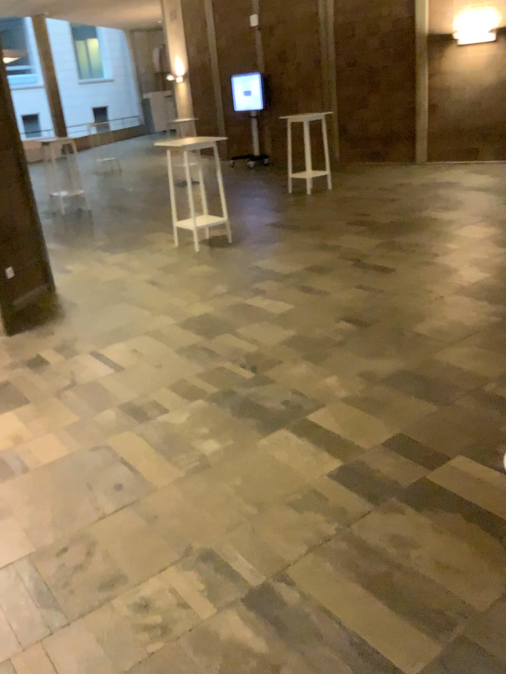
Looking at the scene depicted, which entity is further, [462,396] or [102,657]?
[462,396]

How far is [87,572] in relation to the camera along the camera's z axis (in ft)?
7.60

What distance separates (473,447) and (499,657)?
3.73ft

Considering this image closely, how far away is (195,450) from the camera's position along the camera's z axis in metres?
3.05

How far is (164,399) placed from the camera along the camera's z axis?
357 cm

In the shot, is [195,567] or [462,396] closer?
[195,567]

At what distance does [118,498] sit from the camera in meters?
2.73

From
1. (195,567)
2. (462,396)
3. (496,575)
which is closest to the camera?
(496,575)

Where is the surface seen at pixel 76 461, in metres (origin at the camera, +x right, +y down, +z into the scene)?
(-0.88, 0.62, 3.04)

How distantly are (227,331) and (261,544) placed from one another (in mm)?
2262

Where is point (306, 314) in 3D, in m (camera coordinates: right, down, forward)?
(0.41, -0.17, 4.64)

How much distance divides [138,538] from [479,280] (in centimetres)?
365

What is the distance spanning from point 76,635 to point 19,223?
12.2 feet

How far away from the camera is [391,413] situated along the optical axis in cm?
319

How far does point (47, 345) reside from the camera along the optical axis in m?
4.55

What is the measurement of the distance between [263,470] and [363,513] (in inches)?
21.2

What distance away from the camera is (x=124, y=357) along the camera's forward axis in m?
4.19

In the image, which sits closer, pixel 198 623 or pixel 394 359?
pixel 198 623

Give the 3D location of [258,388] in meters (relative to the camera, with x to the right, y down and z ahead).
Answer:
(0.03, 0.30, 3.60)

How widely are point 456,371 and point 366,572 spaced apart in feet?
5.58

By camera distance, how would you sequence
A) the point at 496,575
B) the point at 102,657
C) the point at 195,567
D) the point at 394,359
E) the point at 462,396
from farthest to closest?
the point at 394,359
the point at 462,396
the point at 195,567
the point at 496,575
the point at 102,657

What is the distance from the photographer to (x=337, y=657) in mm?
1876

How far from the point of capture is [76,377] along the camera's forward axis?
13.1 feet
